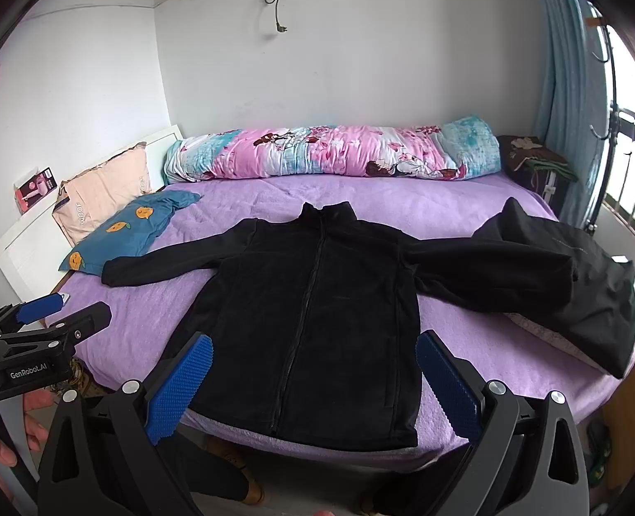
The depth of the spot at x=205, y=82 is 52.3 in.
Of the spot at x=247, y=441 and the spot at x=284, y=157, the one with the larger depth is the spot at x=284, y=157.
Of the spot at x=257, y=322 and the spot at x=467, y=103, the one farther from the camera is the spot at x=467, y=103.
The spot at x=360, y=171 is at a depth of 45.3 in.
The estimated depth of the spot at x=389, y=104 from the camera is 50.2 in.
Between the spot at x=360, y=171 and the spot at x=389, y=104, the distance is 22.3 in.
